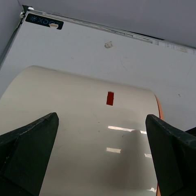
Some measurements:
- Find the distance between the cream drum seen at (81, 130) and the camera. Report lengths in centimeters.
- The estimated depth of the cream drum seen at (81, 130) from the camera is 15.5 centimetres.
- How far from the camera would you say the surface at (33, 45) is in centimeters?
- The surface at (33, 45) appears at a camera distance of 47.2 centimetres.
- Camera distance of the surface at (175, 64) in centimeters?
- From where the picture was taken, the surface at (175, 64) is about 51.2 centimetres away.
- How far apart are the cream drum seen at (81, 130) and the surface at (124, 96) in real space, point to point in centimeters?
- In the real scene, the cream drum seen at (81, 130) and the surface at (124, 96) are separated by 6.7 centimetres, point to point.
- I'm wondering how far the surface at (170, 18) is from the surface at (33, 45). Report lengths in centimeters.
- The distance of the surface at (33, 45) from the surface at (170, 18) is about 42.1 centimetres.
